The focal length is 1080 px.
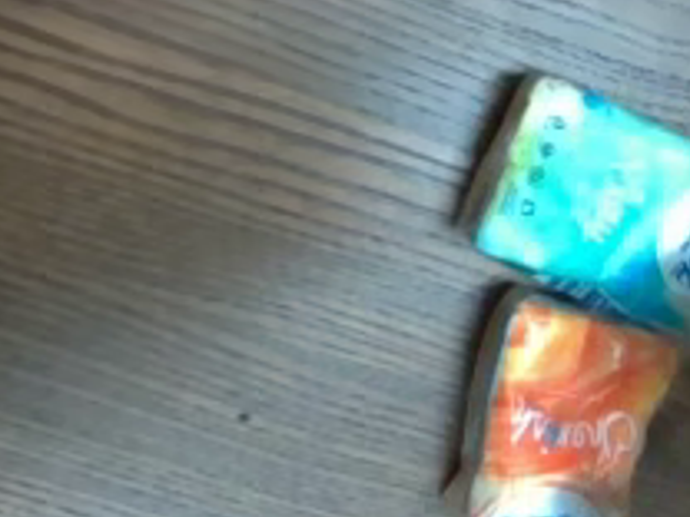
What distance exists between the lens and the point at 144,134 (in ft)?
1.02

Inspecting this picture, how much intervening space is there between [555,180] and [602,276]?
0.103ft

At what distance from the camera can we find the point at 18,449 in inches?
12.86

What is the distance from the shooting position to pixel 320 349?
327 mm

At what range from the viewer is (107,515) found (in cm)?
33.2

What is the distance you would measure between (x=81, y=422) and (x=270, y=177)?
0.298 feet

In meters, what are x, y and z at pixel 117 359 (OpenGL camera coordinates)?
(-0.065, -0.029, -0.323)

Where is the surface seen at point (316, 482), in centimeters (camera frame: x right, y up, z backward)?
(-0.8, -6.9, -33.5)

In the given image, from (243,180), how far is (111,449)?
89mm

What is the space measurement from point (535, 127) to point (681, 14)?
6.6cm

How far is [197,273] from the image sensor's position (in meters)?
0.32

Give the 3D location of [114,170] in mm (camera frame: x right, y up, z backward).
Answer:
(-64, 25, -313)

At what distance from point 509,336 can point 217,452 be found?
0.314ft

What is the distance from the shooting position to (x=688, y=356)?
1.099ft

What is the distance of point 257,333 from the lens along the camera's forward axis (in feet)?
1.06

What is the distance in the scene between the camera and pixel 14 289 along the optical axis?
318mm

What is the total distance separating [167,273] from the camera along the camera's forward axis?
31.9 centimetres
